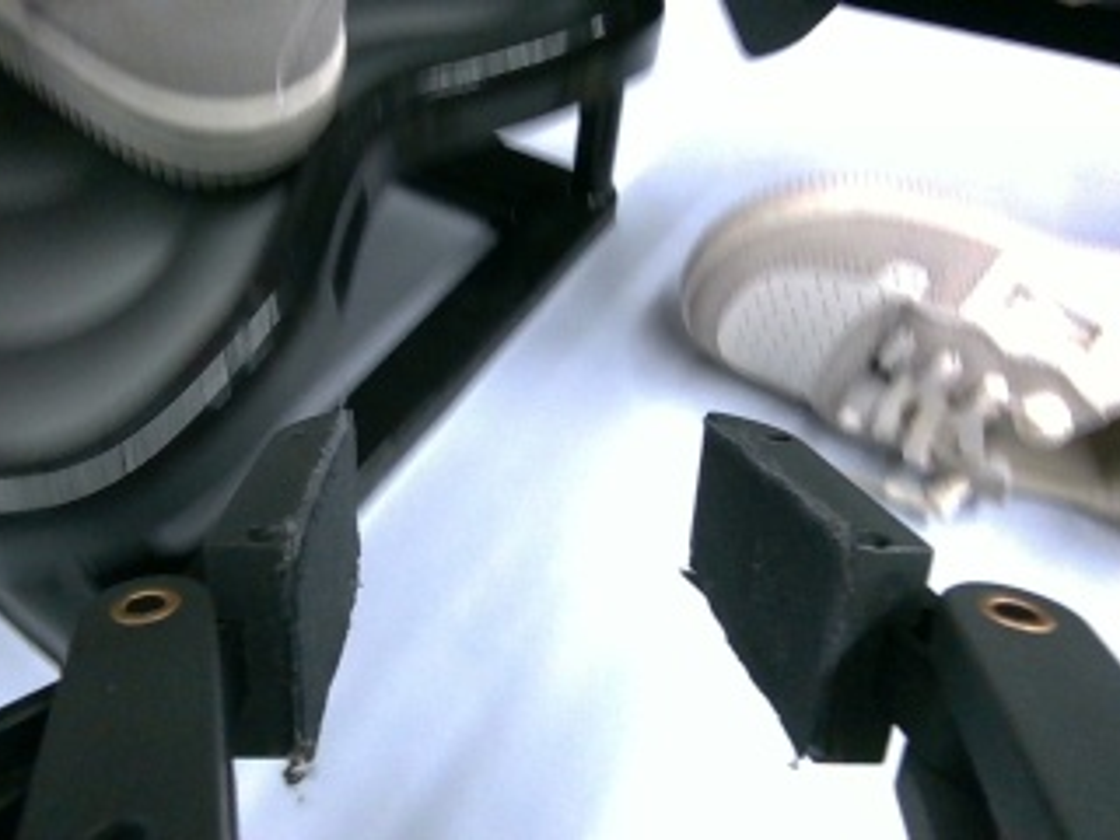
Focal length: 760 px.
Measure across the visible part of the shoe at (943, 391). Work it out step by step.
Physical size ≈ 9.3 cm
Edges: (936, 512), (955, 201)
Size in the image = √((955 - 936)² + (512 - 201)²) = 312 px
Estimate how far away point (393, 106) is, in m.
0.186
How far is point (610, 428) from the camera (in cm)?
26.2
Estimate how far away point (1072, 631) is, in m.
0.063
